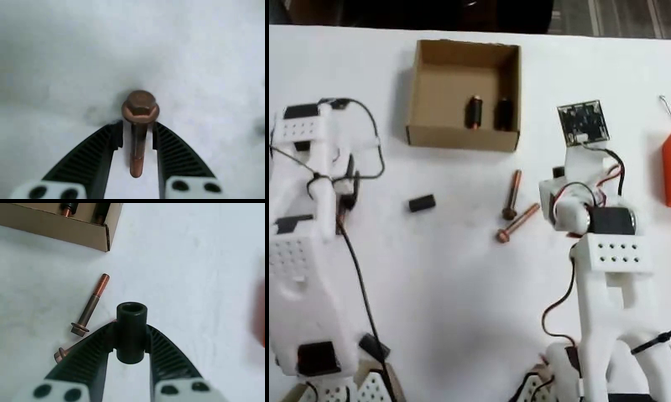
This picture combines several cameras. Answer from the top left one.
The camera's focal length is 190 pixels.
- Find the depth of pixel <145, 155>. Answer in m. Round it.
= 0.14
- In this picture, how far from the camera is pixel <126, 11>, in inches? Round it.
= 3
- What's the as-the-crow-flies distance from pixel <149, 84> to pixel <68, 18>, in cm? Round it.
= 5
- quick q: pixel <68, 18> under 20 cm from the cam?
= Yep
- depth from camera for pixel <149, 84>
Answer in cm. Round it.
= 11
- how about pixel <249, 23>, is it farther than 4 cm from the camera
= Yep
